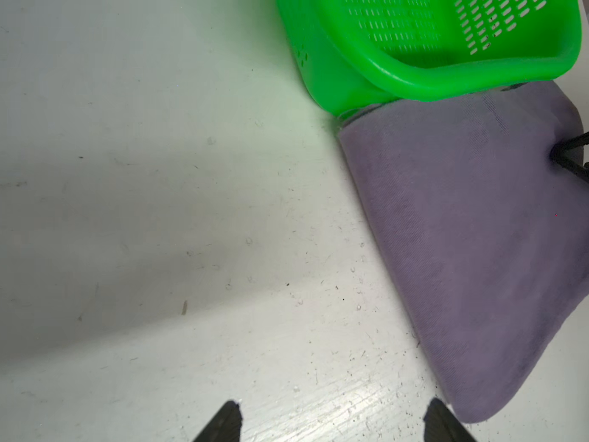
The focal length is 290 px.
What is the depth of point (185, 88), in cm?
19.5
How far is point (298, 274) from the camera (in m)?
0.21
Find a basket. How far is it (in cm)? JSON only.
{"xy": [476, 84], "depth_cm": 17.6}
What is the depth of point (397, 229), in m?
0.24
